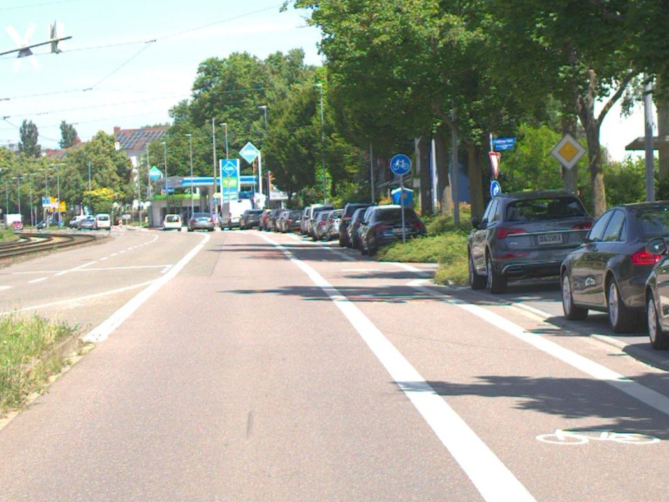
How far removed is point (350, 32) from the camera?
72.2 m

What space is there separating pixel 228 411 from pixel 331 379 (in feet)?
9.68

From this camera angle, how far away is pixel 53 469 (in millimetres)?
12343

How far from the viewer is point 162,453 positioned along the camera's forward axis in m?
13.1

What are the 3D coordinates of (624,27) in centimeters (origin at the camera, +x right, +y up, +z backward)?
(467, 358, -3537)

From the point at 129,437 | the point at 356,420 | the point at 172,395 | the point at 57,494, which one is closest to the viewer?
the point at 57,494

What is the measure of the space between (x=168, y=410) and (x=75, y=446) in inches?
90.7

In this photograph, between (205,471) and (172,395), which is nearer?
(205,471)

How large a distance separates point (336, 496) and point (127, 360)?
974 centimetres

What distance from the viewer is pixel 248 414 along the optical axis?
50.9ft

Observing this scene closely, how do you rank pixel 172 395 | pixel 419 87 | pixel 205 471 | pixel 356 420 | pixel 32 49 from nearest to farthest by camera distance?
1. pixel 205 471
2. pixel 356 420
3. pixel 172 395
4. pixel 32 49
5. pixel 419 87

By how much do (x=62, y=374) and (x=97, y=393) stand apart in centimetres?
154

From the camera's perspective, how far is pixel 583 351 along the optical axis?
861 inches

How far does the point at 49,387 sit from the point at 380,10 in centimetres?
4732

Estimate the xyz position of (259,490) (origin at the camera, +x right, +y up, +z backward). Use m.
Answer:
(-0.39, -1.24, -11.39)

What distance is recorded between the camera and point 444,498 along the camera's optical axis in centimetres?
1127

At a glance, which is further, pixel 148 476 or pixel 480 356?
pixel 480 356

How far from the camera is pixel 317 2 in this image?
73318 millimetres

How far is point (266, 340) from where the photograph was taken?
2370cm

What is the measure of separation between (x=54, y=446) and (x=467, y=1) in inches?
2017

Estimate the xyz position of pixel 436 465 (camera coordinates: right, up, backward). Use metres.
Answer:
(0.58, -1.21, -12.42)

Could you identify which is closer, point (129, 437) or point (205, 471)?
point (205, 471)

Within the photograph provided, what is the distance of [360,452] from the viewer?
1318 cm
